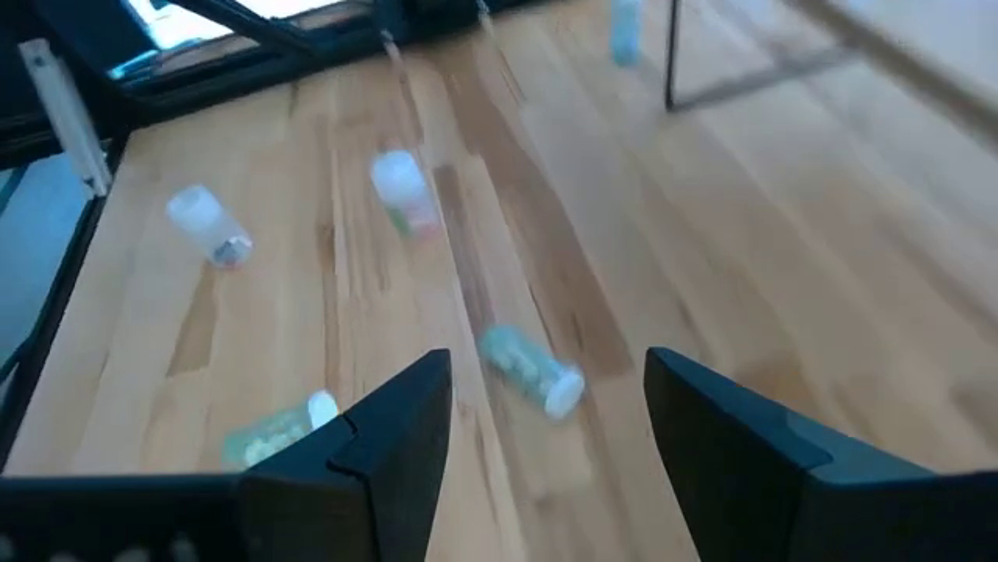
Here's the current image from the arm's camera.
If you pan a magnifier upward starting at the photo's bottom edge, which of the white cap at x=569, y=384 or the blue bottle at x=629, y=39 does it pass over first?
The white cap

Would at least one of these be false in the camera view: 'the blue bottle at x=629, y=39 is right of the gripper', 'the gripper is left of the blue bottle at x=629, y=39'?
No

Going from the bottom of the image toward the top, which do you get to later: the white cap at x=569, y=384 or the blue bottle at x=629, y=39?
The blue bottle

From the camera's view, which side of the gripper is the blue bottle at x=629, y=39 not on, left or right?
Left

